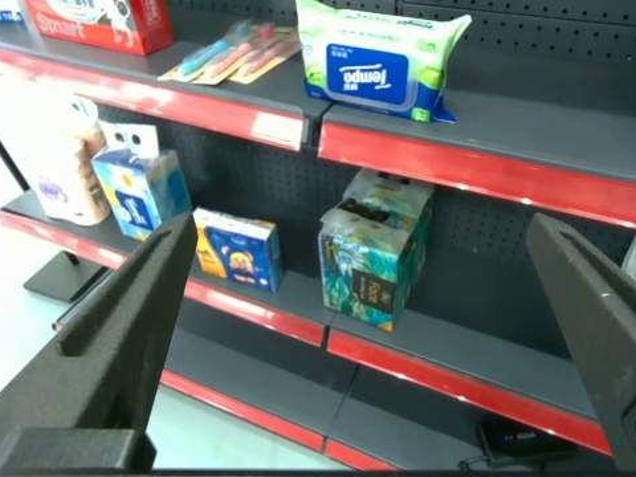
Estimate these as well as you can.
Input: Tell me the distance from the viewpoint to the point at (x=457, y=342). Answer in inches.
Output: 27.6 inches
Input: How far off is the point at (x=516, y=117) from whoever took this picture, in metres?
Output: 0.471 metres
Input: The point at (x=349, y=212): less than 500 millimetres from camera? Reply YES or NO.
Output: NO
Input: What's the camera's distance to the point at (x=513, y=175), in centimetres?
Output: 41.7 centimetres
